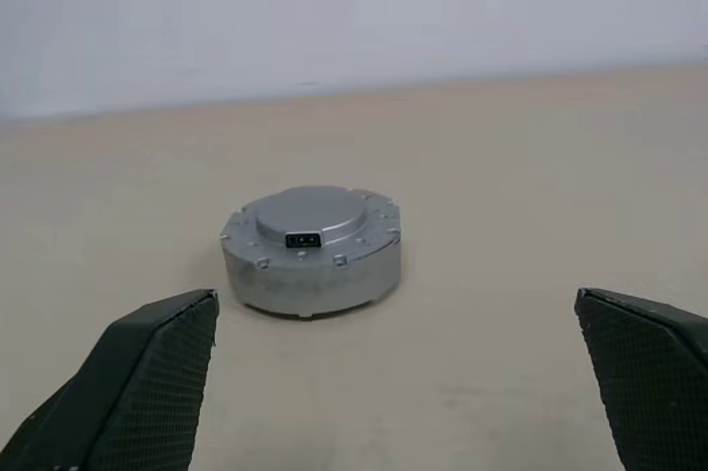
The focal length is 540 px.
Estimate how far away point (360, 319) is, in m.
0.23
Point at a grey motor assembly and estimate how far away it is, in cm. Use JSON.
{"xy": [308, 250], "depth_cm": 23.3}
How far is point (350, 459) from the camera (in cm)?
16.5
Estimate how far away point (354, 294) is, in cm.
23.5
